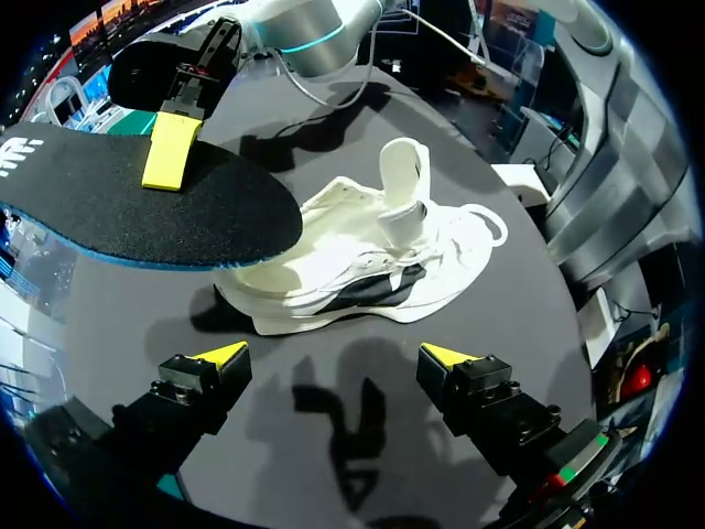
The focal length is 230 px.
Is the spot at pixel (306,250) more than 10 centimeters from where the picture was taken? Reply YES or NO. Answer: YES
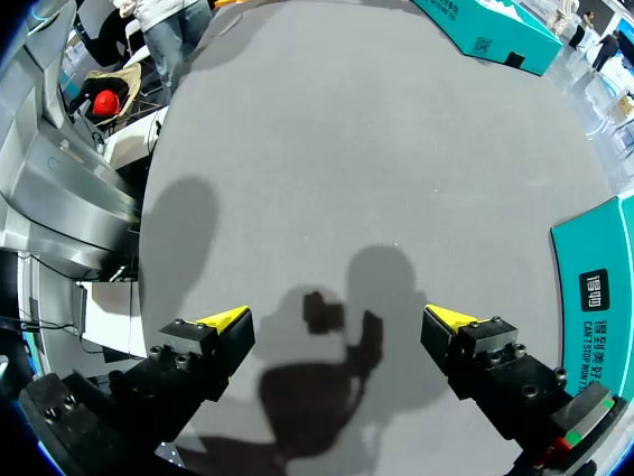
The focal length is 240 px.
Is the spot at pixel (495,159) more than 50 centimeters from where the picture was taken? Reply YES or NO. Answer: NO
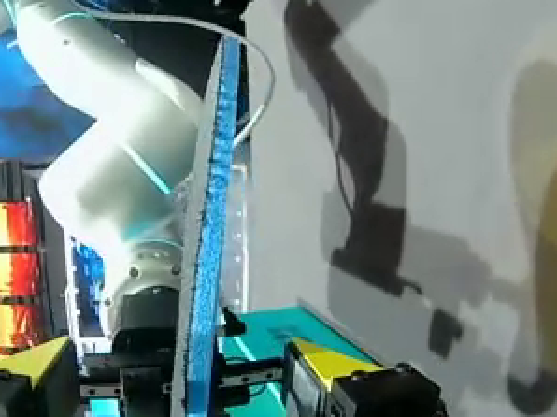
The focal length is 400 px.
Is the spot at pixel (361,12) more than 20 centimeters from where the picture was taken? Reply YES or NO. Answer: YES
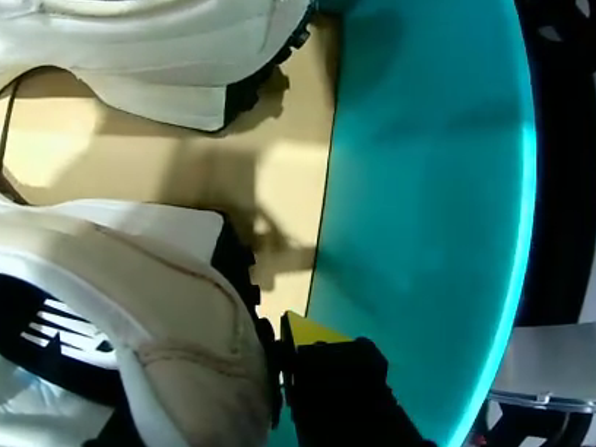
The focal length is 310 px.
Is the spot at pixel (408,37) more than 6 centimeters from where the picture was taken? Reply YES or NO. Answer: YES
